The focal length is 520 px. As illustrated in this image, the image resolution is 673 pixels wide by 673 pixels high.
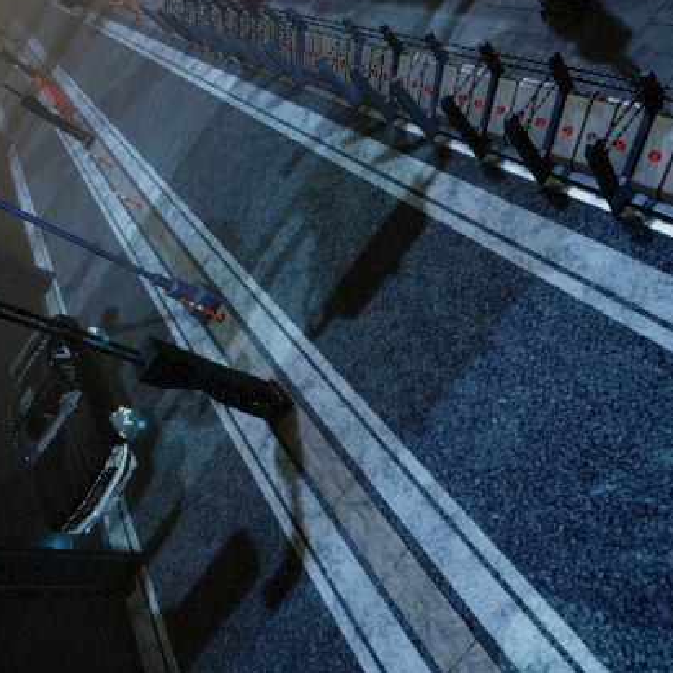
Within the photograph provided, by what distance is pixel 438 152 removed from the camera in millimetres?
8486

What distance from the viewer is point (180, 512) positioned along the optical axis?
9.50m

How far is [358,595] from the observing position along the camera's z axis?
659cm

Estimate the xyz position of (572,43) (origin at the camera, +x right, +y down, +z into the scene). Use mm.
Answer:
(3483, -4303, 7483)

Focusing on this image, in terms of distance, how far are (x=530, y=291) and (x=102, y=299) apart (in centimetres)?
1242

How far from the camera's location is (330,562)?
7043 millimetres

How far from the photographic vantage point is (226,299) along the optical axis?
436 inches

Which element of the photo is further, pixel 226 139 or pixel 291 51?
pixel 226 139

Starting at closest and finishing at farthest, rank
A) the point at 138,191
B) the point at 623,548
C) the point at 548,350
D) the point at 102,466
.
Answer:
the point at 623,548 < the point at 548,350 < the point at 102,466 < the point at 138,191

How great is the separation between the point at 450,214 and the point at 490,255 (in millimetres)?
1123

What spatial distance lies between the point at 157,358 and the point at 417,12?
8436 millimetres

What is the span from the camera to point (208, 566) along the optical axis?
8.56 m

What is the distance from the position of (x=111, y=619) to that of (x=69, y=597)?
0.95 metres

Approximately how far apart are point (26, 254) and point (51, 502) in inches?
577

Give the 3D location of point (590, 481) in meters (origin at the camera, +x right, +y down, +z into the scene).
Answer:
(2.67, 1.51, 5.29)

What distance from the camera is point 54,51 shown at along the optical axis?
33126mm

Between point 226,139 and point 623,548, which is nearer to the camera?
point 623,548

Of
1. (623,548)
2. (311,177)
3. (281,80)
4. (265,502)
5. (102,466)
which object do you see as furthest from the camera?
(281,80)

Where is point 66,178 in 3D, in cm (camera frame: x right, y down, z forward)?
(-1069, -627, 2167)

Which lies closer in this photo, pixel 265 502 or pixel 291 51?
pixel 265 502

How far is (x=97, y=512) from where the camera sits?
9121 millimetres

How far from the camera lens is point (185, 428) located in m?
10.3

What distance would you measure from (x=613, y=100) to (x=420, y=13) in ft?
19.1
